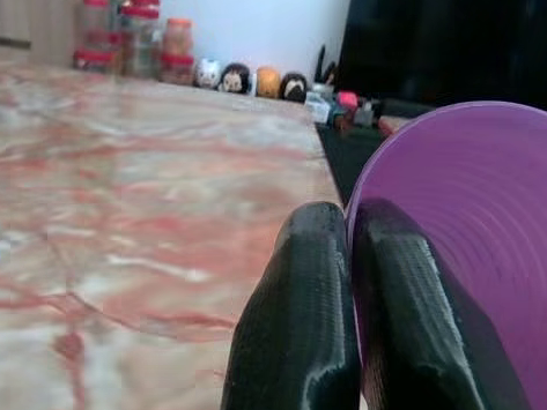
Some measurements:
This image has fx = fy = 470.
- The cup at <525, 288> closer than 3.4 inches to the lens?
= no
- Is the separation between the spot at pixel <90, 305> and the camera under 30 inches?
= yes
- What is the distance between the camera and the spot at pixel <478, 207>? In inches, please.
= 5.0
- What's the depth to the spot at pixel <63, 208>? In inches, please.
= 16.0
